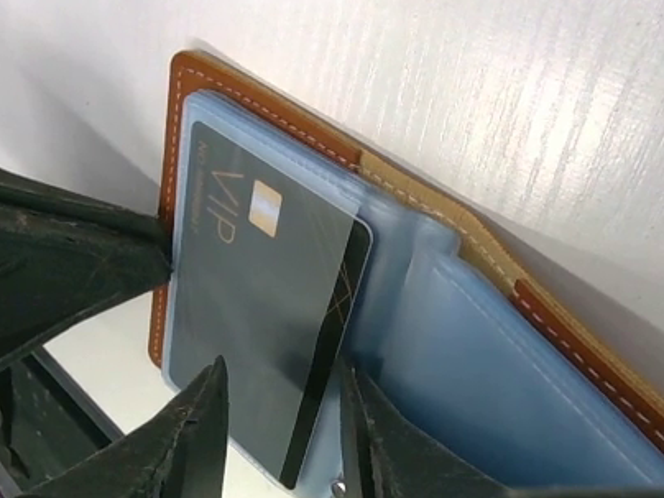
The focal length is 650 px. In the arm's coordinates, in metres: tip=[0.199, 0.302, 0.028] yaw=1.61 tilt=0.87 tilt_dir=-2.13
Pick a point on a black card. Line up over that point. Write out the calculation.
Black card: pixel (270, 258)
Where the gripper would land: (297, 374)
Error right in the picture ≈ -0.007 m
Error up in the picture ≈ 0.027 m
Picture right, in the arm's axes = (cos(yaw), sin(yaw)) = (cos(1.61), sin(1.61)) = (-0.039, 0.999)
Picture up, in the arm's axes = (-sin(yaw), cos(yaw)) = (-0.999, -0.039)
Move = error right × picture right + error up × picture up = -0.007 × (-0.039, 0.999) + 0.027 × (-0.999, -0.039) = (-0.027, -0.008) m
Target = tip + move = (0.199, 0.302) + (-0.027, -0.008) = (0.172, 0.294) m
Distance to move = √((-0.027)² + (-0.008)²) = 0.028 m
Lined up already (within 0.02 m)? 0.028 ≥ 0.02, so no
